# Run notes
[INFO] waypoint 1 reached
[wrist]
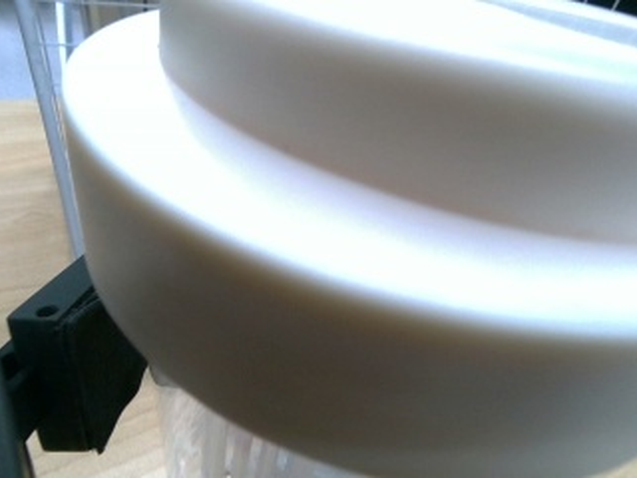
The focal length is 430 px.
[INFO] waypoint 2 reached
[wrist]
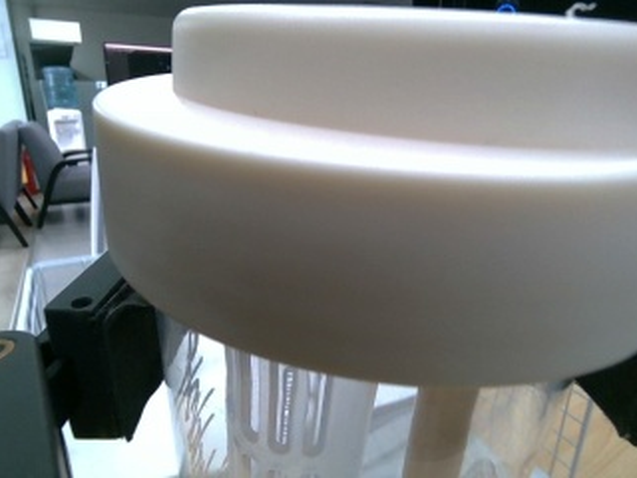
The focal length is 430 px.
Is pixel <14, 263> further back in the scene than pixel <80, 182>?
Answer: nope
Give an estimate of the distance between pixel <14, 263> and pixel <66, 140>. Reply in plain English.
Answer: Roughly 65.5 inches.
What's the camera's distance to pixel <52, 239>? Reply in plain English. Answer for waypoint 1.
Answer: It's roughly 10.1 inches from the lens.
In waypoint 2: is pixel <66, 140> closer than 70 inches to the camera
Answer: nope
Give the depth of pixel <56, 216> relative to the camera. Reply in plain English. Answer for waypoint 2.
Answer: The camera is 139.1 inches from pixel <56, 216>.
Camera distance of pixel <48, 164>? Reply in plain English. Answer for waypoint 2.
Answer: About 130.0 inches.
